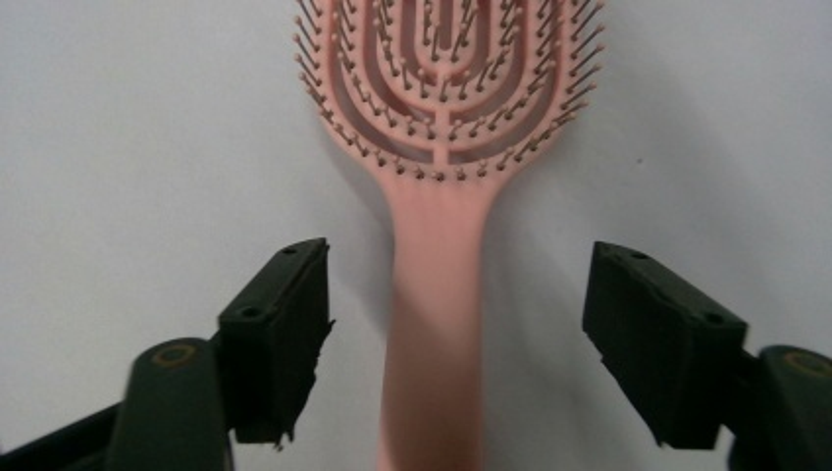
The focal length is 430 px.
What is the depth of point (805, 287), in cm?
11.8
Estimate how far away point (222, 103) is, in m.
0.121
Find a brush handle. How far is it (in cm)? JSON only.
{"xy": [432, 397], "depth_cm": 9.8}
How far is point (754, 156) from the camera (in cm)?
11.7
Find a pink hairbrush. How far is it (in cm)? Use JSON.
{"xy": [448, 85], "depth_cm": 10.4}
